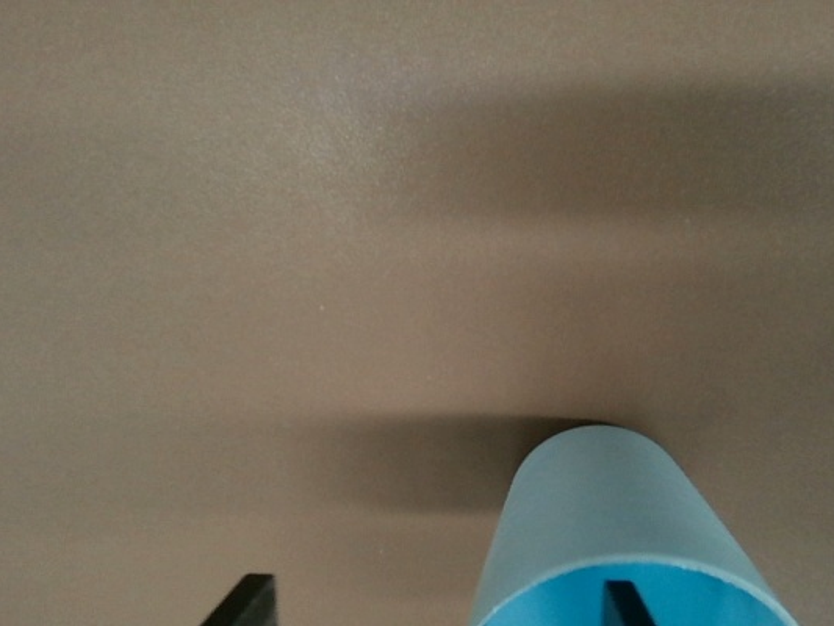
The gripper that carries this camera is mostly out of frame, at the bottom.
Check the distance from my fingertips to the blue cup at (603, 507). Use centimeters. 6.0
